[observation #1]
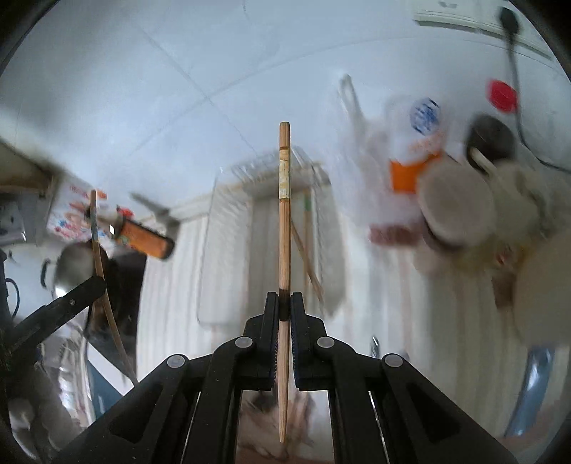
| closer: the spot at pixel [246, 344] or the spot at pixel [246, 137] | the spot at pixel [246, 344] |
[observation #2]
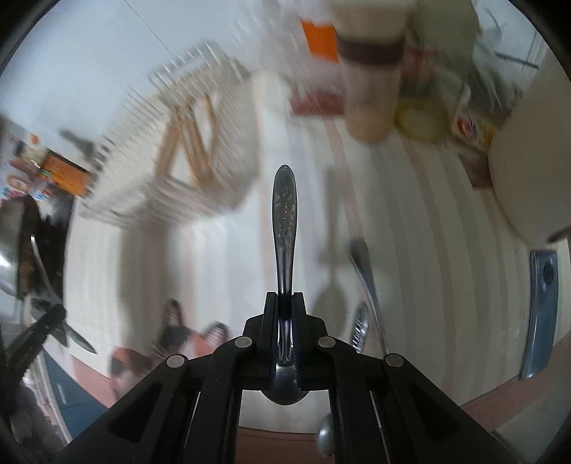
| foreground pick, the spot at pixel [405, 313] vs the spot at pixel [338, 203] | the spot at pixel [405, 313] |
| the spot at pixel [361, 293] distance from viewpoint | 19 cm |
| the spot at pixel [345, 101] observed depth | 18 cm |
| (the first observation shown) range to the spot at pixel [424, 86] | 18 cm |
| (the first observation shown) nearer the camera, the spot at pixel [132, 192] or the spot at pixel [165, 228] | the spot at pixel [132, 192] |
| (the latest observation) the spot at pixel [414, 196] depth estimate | 19 cm |
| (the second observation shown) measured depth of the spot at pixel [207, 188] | 25 cm |
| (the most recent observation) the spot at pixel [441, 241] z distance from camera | 18 cm |
